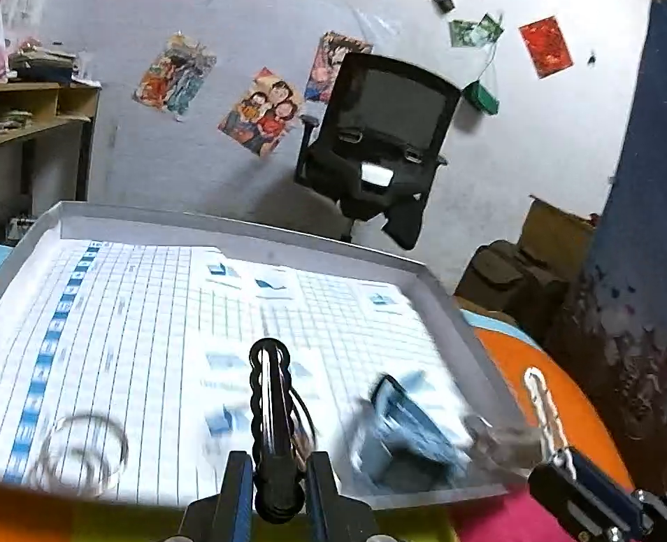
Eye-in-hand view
The shallow grey tray at pixel (x=442, y=320) and the printed grid sheet at pixel (x=145, y=316) differ in depth, and the closer of them is the printed grid sheet.
In this image, the depth of the spot at (x=319, y=538) is roughly seventy-six millimetres.
The distance between the lens and the spot at (x=113, y=388) is two hundred eight millimetres.
Measured point to point, the black wavy hair clip at pixel (x=270, y=407) and the spot at (x=426, y=187) are one thousand six hundred thirty-two millimetres apart.
From where the picture was taken, the black office chair at pixel (x=382, y=141) is about one thousand five hundred forty-eight millimetres away.
The depth at the black wavy hair clip at pixel (x=270, y=407) is one hundred nineteen millimetres.
The vector from the printed grid sheet at pixel (x=145, y=316) to the black office chair at pixel (x=382, y=141) has a length of one thousand four hundred seventeen millimetres.
